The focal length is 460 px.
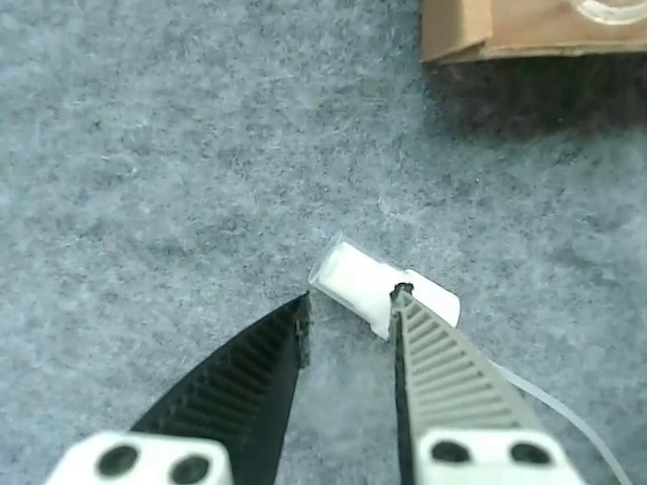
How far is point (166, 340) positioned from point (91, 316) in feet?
0.083

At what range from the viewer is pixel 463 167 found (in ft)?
0.434

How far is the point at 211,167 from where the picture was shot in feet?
0.441

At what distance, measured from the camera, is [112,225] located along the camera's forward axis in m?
0.140

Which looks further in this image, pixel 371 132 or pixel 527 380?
pixel 527 380

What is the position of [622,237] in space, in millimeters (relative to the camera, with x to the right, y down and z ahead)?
(90, -1, 137)

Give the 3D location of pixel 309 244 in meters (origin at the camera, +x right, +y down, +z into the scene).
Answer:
(-0.004, 0.001, 0.141)

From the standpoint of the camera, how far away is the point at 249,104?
12.9cm

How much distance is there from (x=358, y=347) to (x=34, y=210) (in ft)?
0.361

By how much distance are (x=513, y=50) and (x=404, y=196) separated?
0.055 meters

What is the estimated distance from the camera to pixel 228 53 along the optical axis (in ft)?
0.409

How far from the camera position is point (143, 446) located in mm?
76

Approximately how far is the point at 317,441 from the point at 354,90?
0.121 meters

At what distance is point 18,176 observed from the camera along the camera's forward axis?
0.448 feet

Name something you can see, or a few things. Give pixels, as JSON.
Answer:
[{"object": "box", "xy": [525, 31]}]

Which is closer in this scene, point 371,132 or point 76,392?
point 371,132

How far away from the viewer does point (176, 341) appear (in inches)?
6.04
